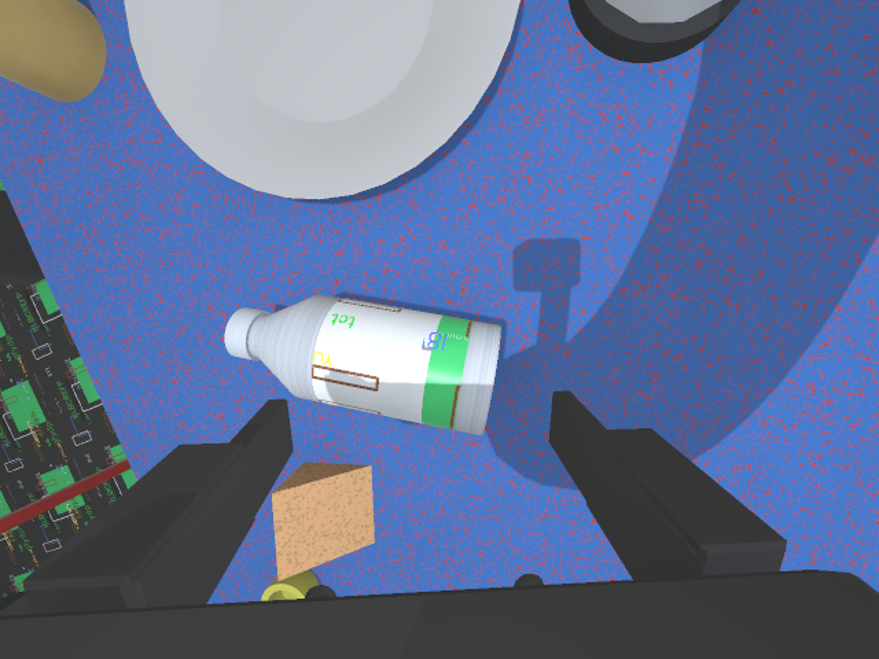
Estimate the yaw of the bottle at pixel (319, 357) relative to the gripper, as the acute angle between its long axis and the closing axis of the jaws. 10°
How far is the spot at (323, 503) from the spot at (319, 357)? 11.4 centimeters
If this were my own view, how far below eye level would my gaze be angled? 80°
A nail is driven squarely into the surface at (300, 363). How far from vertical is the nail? 5°
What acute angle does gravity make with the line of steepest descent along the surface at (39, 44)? 0°
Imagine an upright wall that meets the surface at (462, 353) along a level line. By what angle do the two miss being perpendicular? 33°
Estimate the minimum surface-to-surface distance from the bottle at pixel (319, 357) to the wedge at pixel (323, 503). 5.7 centimeters
